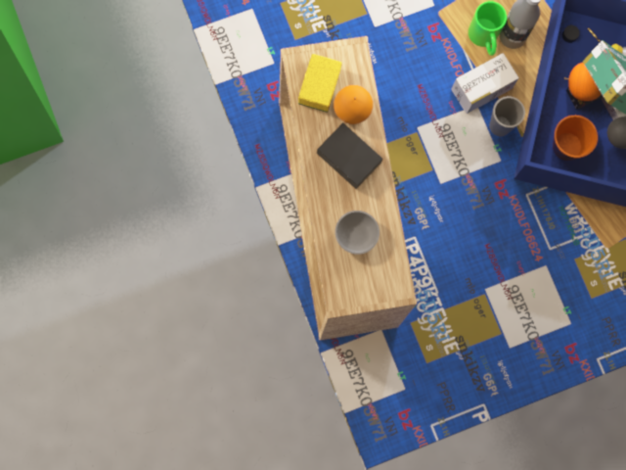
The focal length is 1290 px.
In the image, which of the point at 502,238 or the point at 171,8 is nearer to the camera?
the point at 502,238

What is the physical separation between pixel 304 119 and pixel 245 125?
1.175 feet

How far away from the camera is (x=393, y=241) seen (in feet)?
7.668

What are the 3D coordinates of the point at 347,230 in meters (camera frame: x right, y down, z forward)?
(0.063, -0.008, 2.334)

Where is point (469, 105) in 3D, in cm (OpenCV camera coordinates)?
(32.4, -26.9, 268.6)

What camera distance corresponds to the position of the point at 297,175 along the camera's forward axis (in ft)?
8.800

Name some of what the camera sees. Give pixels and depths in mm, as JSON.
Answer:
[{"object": "sponge", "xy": [320, 82], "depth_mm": 2351}]

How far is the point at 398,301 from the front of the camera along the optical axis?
7.597 ft

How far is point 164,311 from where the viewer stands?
3.447 meters

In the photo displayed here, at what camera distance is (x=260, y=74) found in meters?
2.735

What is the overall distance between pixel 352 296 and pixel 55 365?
4.416ft

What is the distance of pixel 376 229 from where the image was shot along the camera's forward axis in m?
2.323

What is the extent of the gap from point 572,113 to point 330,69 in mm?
647

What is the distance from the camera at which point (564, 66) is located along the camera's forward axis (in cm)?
276.0

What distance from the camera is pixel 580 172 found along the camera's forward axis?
2.715m

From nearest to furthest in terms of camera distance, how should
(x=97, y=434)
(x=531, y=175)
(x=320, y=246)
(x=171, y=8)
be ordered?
(x=320, y=246)
(x=531, y=175)
(x=97, y=434)
(x=171, y=8)

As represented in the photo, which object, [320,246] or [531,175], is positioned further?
[531,175]

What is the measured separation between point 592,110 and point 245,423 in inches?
49.68
